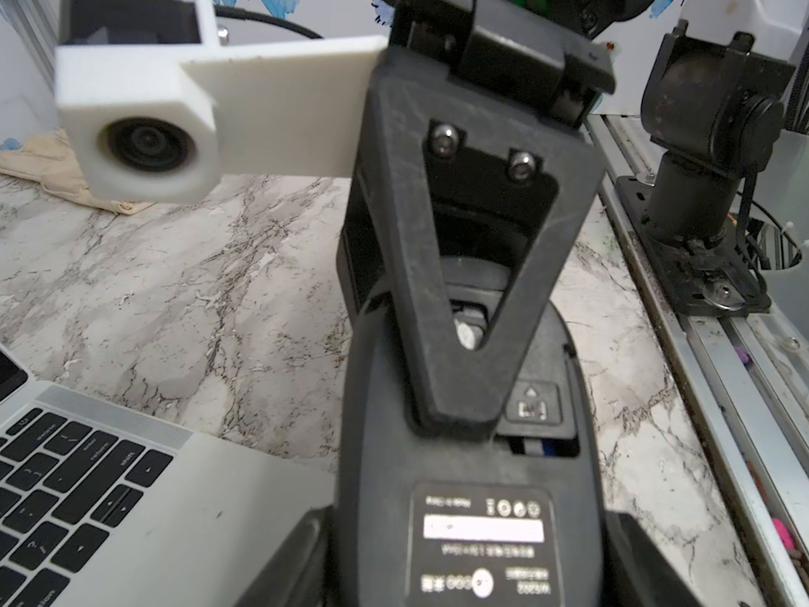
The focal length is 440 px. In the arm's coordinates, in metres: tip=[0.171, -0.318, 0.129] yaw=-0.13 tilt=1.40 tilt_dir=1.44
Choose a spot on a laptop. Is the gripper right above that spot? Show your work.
Laptop: pixel (212, 516)
Spot straight below the gripper: (463, 532)
Offset right in the image ≈ -0.121 m
Offset up in the image ≈ 0.059 m
Image right, in the arm's axes = (cos(yaw), sin(yaw)) = (cos(-0.13), sin(-0.13)) = (0.992, -0.130)
Image up, in the arm's axes = (-sin(yaw), cos(yaw)) = (0.130, 0.992)
Move = offset right * image right + offset up * image up = -0.121 * (0.992, -0.130) + 0.059 * (0.130, 0.992) = (-0.112, 0.074) m
Goal = tip + move = (0.171, -0.318) + (-0.112, 0.074) = (0.059, -0.244) m
Distance to move = sqrt((-0.112)^2 + 0.074^2) = 0.134 m
Lined up (within 0.02 m)? 0.134 >= 0.02, so no
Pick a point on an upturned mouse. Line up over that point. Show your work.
Upturned mouse: pixel (481, 529)
Spot straight below the gripper: (463, 532)
Offset right in the image ≈ 0.003 m
Offset up in the image ≈ -0.013 m
Image right, in the arm's axes = (cos(yaw), sin(yaw)) = (cos(-0.13), sin(-0.13)) = (0.992, -0.130)
Image up, in the arm's axes = (-sin(yaw), cos(yaw)) = (0.130, 0.992)
Move = offset right * image right + offset up * image up = 0.003 * (0.992, -0.130) + (-0.013) * (0.130, 0.992) = (0.001, -0.013) m
Goal = tip + move = (0.171, -0.318) + (0.001, -0.013) = (0.172, -0.331) m
Distance to move = sqrt(0.001^2 + (-0.013)^2) = 0.013 m
Lined up already (within 0.02 m)? 0.013 < 0.02, so yes
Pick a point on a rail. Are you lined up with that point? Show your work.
Rail: pixel (732, 428)
Spot straight below the gripper: (463, 532)
Offset right in the image ≈ 0.160 m
Offset up in the image ≈ 0.116 m
Image right, in the arm's axes = (cos(yaw), sin(yaw)) = (cos(-0.13), sin(-0.13)) = (0.992, -0.130)
Image up, in the arm's axes = (-sin(yaw), cos(yaw)) = (0.130, 0.992)
Move = offset right * image right + offset up * image up = 0.160 * (0.992, -0.130) + 0.116 * (0.130, 0.992) = (0.174, 0.094) m
Goal = tip + move = (0.171, -0.318) + (0.174, 0.094) = (0.345, -0.224) m
Distance to move = sqrt(0.174^2 + 0.094^2) = 0.198 m
Lined up (within 0.02 m)? 0.198 >= 0.02, so no
